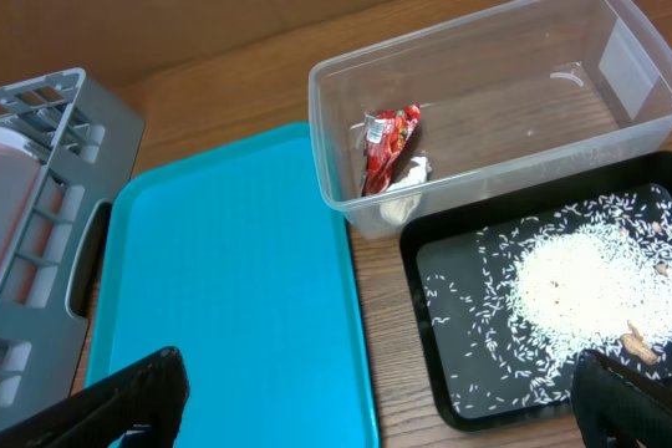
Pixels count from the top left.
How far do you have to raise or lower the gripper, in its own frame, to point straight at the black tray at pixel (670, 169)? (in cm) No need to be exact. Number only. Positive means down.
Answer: 4
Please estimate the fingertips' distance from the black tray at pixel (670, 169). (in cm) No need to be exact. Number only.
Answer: 39
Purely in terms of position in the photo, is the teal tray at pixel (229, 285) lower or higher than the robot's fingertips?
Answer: higher
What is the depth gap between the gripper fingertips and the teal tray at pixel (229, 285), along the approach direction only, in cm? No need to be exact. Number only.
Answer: 30
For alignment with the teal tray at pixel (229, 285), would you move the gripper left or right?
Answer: left
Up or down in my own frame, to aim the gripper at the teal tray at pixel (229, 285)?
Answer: down
